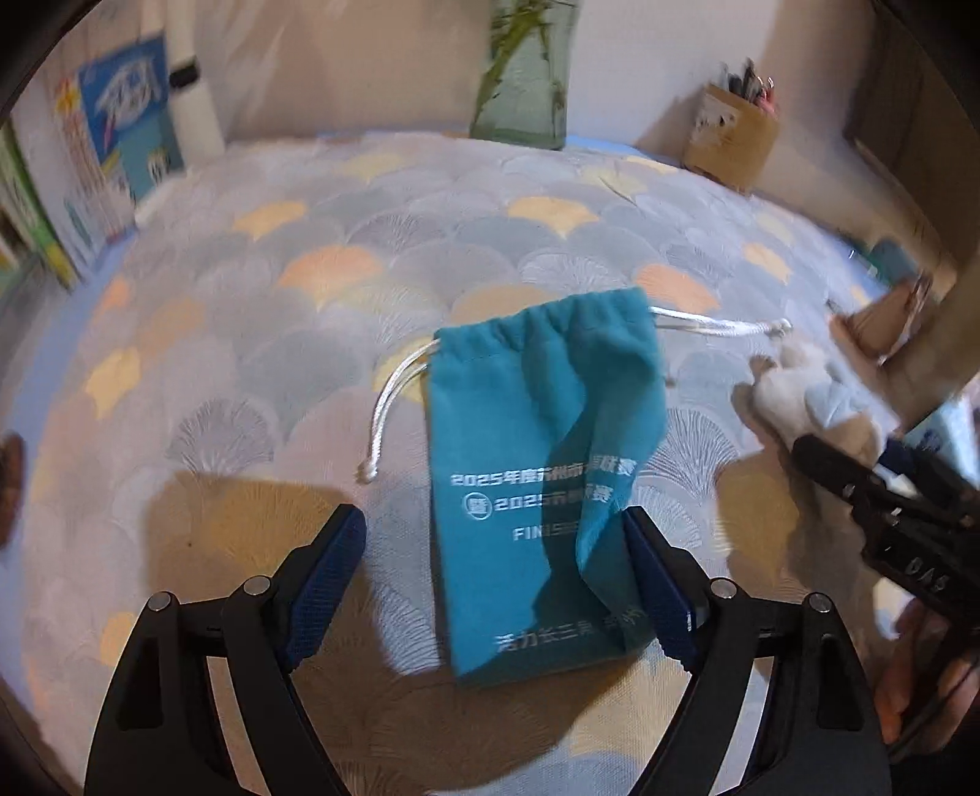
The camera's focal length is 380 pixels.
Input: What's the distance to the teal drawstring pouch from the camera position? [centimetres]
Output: 12.9 cm
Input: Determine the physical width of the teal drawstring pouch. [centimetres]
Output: 6.7 cm
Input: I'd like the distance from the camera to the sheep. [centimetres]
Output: 13.2 cm
